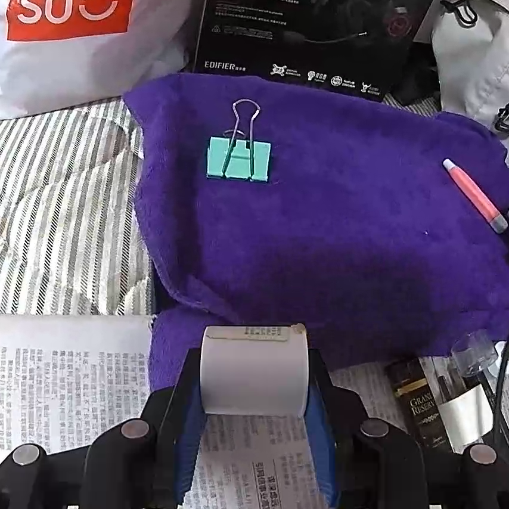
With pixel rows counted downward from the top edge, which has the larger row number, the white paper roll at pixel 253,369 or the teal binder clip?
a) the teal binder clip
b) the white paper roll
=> b
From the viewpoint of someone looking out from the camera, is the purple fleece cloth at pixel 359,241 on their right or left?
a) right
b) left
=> a
